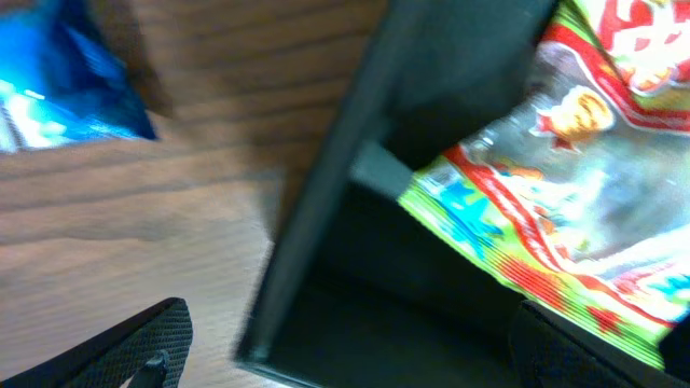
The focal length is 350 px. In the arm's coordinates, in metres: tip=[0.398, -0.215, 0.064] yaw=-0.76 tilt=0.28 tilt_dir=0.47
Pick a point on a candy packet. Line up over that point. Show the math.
Candy packet: pixel (554, 197)
Going straight down, the gripper lands at: (331, 237)
Gap right in the image ≈ 0.094 m
Gap up in the image ≈ 0.023 m
Image right, in the arm's axes = (cos(yaw), sin(yaw)) = (cos(-0.76), sin(-0.76)) = (0.725, -0.689)
Image up, in the arm's axes = (-sin(yaw), cos(yaw)) = (0.689, 0.725)
Move = gap right × image right + gap up × image up = 0.094 × (0.725, -0.689) + 0.023 × (0.689, 0.725) = (0.084, -0.048) m
Target = tip + move = (0.398, -0.215) + (0.084, -0.048) = (0.482, -0.263) m
Length of the move = √(0.084² + (-0.048)²) = 0.097 m
Lined up before moving (within 0.02 m)? 0.097 ≥ 0.02, so no
